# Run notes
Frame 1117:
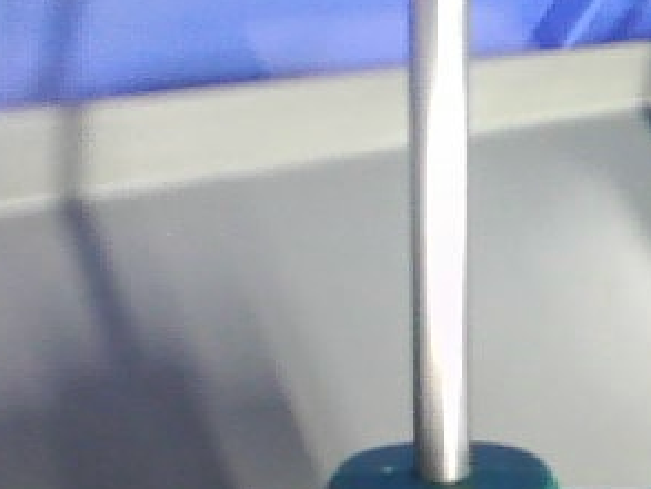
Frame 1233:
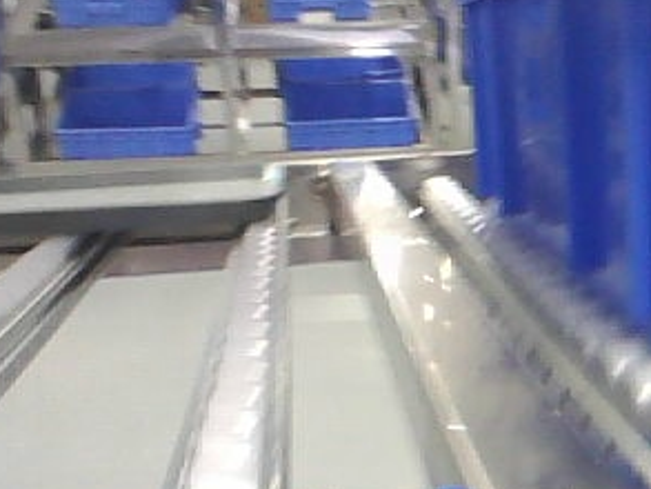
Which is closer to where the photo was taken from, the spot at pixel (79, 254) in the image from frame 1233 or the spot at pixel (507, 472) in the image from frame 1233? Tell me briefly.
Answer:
Closer: the spot at pixel (507, 472) in the image from frame 1233
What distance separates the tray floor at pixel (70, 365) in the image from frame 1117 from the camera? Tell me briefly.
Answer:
The depth is 7.8in.
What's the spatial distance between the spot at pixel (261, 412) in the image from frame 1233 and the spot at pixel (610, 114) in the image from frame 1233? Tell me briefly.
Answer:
Estimated: 8.3in.
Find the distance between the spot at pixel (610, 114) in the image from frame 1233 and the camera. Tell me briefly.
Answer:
19.4in or so.
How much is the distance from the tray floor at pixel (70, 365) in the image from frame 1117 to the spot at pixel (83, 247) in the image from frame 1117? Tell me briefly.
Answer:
Roughly 1.0in in a straight line.
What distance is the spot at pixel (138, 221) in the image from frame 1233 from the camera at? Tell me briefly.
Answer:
About 34.8in.
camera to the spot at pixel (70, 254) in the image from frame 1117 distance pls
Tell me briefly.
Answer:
The spot at pixel (70, 254) in the image from frame 1117 sits about 8.3in away.
